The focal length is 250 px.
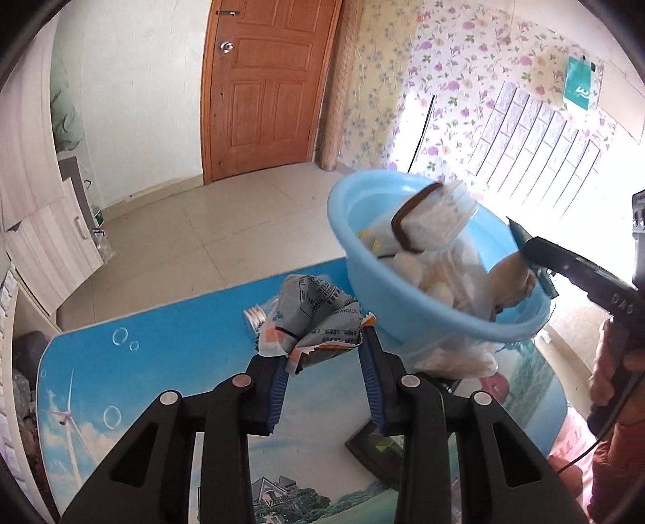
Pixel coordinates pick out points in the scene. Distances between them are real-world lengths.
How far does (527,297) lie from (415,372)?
13.5 centimetres

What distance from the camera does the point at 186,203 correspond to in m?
1.233

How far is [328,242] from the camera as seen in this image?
1.191m

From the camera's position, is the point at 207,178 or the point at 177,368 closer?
the point at 177,368

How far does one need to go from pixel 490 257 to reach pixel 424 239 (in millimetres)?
201

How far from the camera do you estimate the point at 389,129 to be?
1.348 metres

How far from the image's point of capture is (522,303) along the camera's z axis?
190 mm

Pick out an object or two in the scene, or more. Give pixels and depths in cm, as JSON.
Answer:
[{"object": "light blue basin", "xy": [423, 306], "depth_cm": 13.6}, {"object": "table", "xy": [141, 354], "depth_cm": 16.8}]

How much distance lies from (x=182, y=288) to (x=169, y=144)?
861 millimetres

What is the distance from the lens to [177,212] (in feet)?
3.819

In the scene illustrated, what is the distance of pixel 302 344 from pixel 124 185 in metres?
1.522

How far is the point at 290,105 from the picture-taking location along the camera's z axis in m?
1.397

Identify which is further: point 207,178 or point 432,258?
point 207,178

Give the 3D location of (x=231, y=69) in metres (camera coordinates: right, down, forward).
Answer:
(-0.521, -1.125, 0.976)

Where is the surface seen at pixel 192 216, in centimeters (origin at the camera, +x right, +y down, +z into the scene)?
(-69.5, -28.5, 116.1)

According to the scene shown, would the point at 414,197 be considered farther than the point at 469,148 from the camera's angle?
No

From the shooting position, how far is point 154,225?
1064mm

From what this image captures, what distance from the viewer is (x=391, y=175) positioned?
0.289 meters
